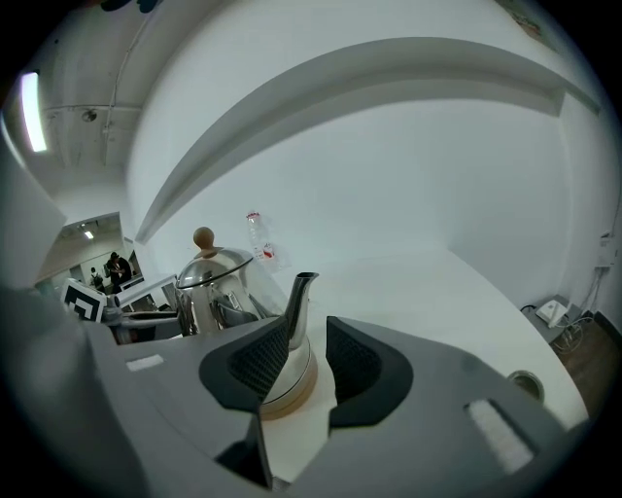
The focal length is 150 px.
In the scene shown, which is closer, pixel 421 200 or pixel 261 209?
pixel 421 200

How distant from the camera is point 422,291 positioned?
0.961ft

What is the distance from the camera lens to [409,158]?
39.3 centimetres

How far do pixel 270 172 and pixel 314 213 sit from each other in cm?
26.8

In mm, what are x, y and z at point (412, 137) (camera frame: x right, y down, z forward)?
(341, -366, 365)

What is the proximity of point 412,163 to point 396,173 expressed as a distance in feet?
0.222

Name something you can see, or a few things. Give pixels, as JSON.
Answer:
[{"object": "tan ring", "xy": [299, 399]}]

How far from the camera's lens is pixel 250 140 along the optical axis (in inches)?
22.43

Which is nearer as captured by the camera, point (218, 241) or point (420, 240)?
point (420, 240)

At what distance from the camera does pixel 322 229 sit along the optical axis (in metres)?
0.586

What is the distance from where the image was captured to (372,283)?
0.396 metres

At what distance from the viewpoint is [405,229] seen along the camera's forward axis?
473 millimetres

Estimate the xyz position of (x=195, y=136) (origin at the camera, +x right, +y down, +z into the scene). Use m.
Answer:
(-0.537, -0.514, 0.480)

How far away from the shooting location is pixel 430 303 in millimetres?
250

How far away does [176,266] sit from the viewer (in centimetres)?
130.4

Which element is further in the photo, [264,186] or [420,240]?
[264,186]

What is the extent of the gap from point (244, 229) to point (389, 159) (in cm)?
72.2

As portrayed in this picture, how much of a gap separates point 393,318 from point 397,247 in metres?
0.323
